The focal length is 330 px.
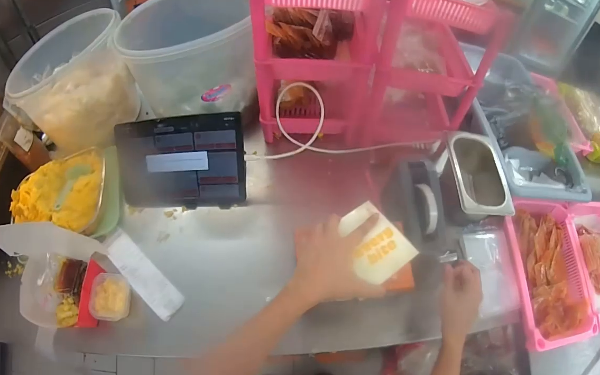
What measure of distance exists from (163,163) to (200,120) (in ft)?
0.35

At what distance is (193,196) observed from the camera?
57.9 centimetres

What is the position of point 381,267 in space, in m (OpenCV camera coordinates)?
(0.109, 0.106, 0.416)

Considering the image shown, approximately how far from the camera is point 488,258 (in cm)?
50.8

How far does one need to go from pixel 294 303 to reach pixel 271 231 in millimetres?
226

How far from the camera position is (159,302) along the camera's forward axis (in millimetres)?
483

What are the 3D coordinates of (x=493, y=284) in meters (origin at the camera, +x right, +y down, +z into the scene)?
(0.347, 0.161, 0.490)

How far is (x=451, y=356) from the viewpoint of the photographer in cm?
35.9

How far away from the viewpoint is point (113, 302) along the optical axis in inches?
17.78

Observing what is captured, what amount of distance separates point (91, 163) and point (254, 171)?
0.36 meters

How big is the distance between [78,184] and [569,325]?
97.1cm

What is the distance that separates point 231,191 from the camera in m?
0.58

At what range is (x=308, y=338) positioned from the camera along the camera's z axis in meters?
0.53

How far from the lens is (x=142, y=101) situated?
0.73 meters

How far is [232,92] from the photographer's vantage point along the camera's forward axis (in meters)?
0.63

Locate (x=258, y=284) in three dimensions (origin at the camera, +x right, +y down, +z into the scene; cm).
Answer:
(-7.4, 16.5, 54.0)

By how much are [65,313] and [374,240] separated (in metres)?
0.54
